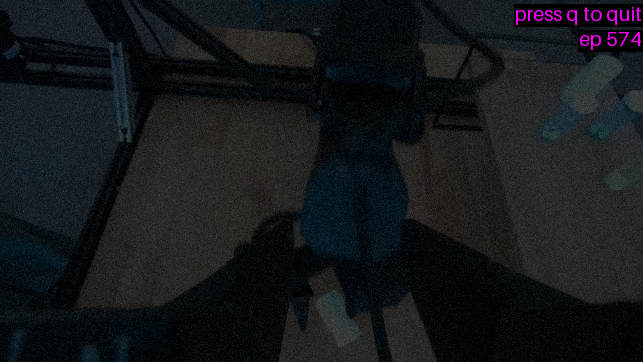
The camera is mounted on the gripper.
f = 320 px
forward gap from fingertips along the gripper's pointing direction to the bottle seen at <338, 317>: 22.2 cm
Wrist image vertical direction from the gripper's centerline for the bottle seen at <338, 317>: down
